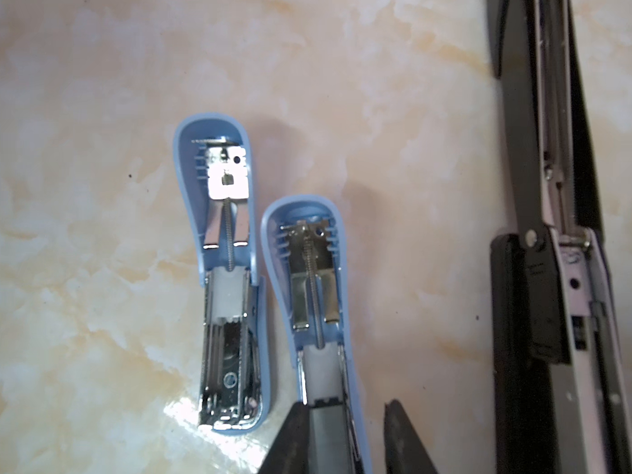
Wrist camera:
### How far is the grey strip located at (332, 446) located from point (47, 277)?
142 millimeters.

### which is deeper point (405, 312) or the long black stapler located at (564, 280)
Point (405, 312).

### How far is the blue stapler located at (316, 275) from me, looking through this camera?
111 millimeters.

